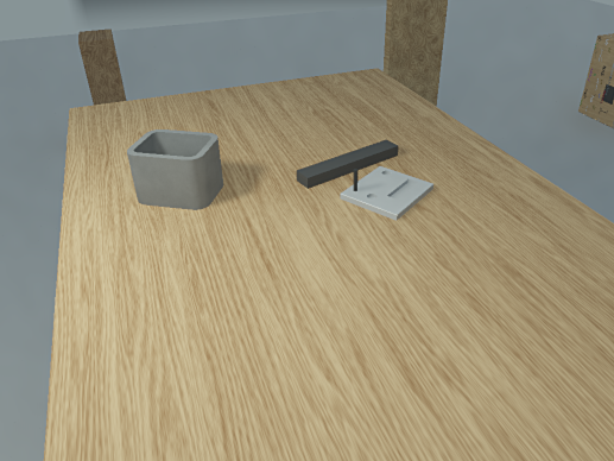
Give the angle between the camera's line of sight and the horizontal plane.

35°.

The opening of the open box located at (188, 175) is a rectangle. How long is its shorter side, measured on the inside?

61 millimeters.

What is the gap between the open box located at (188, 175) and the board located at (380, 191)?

159 millimeters.

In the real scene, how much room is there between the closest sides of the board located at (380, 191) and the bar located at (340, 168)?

19 millimeters.

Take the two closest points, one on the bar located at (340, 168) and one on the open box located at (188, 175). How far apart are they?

98 millimeters.

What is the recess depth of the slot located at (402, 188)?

6 millimeters.

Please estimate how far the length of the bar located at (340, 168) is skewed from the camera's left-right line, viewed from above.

34°.

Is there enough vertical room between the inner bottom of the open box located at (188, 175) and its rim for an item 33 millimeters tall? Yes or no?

Yes.

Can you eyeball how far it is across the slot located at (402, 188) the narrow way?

15 millimeters.

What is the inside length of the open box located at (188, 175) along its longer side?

82 millimeters.

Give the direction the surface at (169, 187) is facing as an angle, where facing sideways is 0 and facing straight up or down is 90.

0°.

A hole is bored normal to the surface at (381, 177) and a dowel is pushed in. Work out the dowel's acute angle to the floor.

87°.

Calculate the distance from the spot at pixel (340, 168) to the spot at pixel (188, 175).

204 millimeters.

